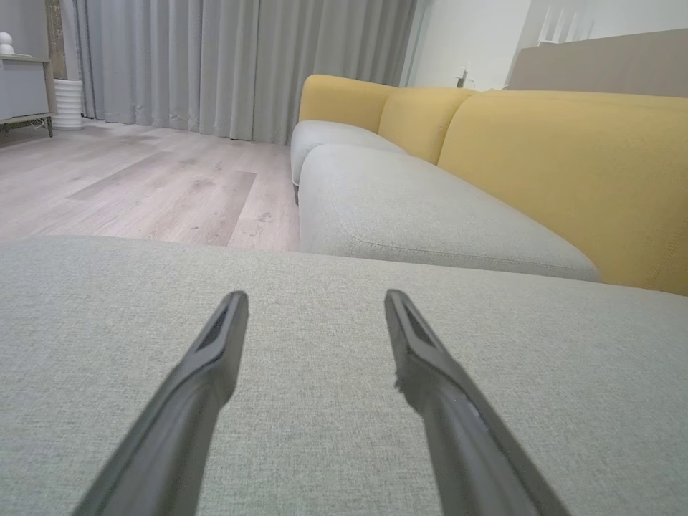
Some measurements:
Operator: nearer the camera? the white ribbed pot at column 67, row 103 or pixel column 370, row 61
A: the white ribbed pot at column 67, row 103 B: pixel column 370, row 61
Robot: A
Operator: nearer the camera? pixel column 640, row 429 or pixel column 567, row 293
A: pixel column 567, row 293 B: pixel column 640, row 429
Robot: B
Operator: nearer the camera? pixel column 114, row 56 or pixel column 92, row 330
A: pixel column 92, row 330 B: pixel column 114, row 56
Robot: A
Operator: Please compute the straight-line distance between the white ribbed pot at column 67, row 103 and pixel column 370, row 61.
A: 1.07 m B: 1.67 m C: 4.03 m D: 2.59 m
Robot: D
